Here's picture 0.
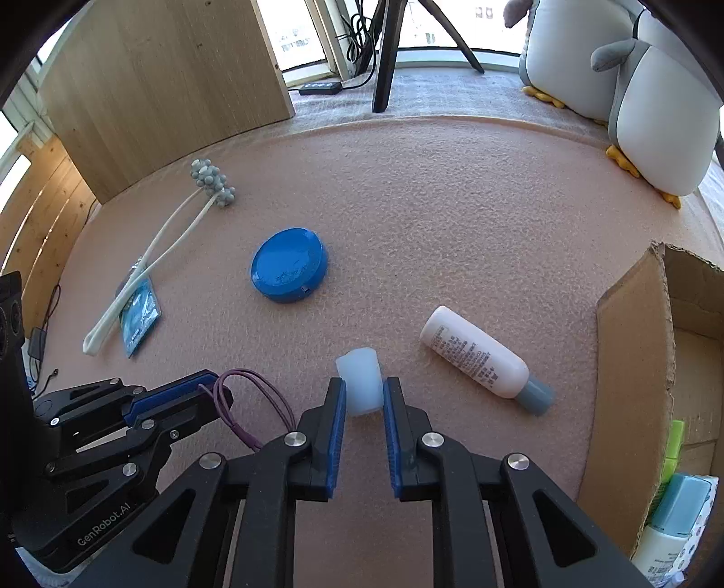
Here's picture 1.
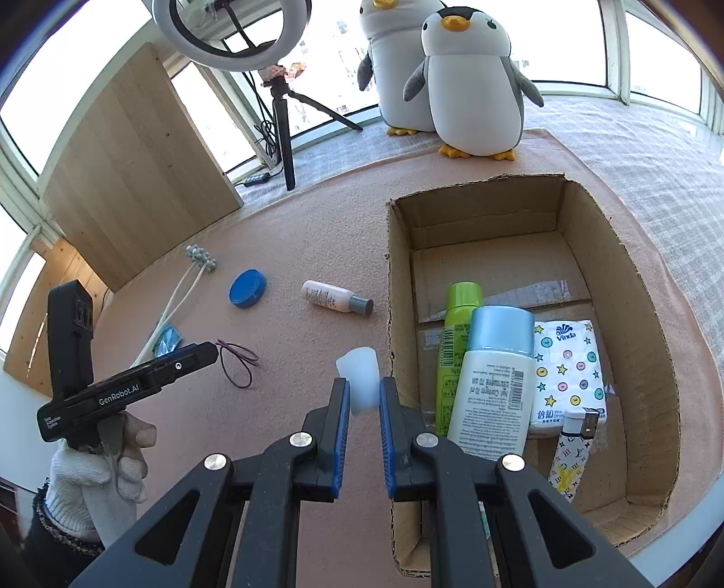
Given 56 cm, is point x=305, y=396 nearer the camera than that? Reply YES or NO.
YES
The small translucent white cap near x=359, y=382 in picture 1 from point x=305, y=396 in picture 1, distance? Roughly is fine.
The straight-line distance between the small translucent white cap near x=359, y=382 in picture 1 and point x=305, y=396 in picture 1 is 13 cm.
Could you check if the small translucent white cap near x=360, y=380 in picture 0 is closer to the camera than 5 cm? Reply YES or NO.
NO
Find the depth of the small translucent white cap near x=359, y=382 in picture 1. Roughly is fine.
Measured from the camera, the small translucent white cap near x=359, y=382 in picture 1 is 12 cm away.
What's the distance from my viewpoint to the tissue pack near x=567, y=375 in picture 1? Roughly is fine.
Seen from the camera, the tissue pack near x=567, y=375 in picture 1 lies at a depth of 13 cm.
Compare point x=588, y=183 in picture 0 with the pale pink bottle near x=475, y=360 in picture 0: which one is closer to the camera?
Depth-wise, of point x=588, y=183 in picture 0 and the pale pink bottle near x=475, y=360 in picture 0, the nearer is the pale pink bottle near x=475, y=360 in picture 0.
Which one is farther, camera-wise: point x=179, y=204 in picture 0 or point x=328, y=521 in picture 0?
For point x=179, y=204 in picture 0 versus point x=328, y=521 in picture 0, the deeper object is point x=179, y=204 in picture 0.
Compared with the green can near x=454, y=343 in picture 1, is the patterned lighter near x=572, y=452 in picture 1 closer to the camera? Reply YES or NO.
YES
